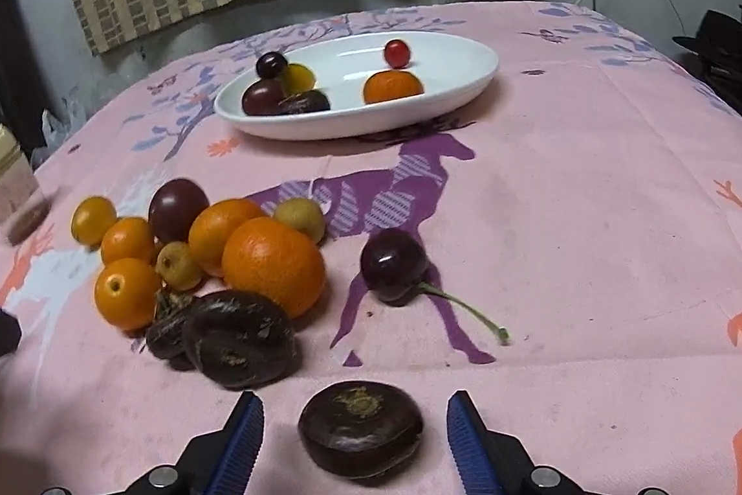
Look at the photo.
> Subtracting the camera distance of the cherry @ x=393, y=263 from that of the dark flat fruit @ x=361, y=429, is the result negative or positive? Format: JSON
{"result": "negative"}
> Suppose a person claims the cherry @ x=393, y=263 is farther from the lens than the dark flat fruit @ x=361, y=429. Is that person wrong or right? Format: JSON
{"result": "right"}
